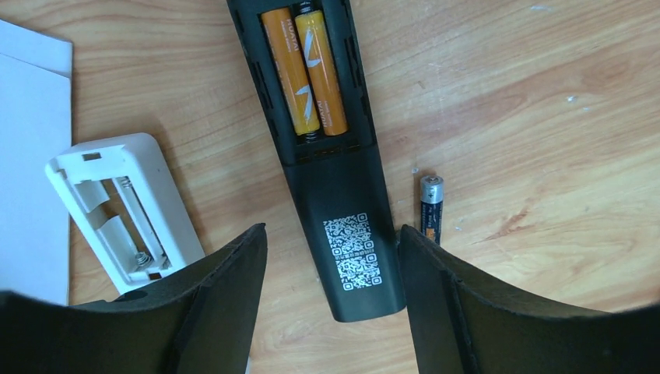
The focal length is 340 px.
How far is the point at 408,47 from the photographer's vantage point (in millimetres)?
126

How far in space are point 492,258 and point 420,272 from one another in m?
0.08

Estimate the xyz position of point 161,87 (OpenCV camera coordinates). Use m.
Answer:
(-0.068, -0.040, 0.129)

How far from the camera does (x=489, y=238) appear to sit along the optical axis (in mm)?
169

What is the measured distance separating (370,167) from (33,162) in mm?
141

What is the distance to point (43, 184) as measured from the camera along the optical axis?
14.5cm

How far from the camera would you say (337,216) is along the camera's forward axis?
0.14 m

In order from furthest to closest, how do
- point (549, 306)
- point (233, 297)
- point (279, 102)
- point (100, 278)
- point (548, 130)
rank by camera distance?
point (100, 278)
point (548, 130)
point (279, 102)
point (233, 297)
point (549, 306)

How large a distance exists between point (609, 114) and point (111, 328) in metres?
0.18

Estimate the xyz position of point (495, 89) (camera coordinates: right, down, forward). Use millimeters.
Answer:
(64, -40, 134)

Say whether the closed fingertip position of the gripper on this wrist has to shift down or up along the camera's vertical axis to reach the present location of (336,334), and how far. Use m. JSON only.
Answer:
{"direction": "down", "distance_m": 0.067}

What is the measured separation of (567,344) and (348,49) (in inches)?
4.04

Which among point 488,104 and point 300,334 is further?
point 300,334

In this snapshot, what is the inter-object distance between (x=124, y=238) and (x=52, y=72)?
70 millimetres

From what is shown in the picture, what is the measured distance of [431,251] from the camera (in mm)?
110

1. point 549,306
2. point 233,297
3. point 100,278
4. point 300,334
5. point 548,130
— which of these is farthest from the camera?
point 300,334

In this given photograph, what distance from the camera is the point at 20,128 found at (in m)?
0.13

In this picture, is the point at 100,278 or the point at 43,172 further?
the point at 100,278

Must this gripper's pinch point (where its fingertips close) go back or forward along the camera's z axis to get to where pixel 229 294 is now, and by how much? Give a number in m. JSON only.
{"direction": "back", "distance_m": 0.056}

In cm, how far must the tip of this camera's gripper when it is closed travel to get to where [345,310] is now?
4.6

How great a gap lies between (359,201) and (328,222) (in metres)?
0.02

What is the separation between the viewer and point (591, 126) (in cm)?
14.3

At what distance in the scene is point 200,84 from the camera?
12.9cm

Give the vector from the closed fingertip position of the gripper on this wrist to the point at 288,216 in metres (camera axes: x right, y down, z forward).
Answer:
(-0.021, -0.005, 0.009)

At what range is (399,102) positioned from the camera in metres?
0.14

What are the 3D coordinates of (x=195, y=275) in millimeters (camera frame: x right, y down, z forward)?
(-37, 22, 87)

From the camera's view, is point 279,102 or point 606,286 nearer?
point 279,102
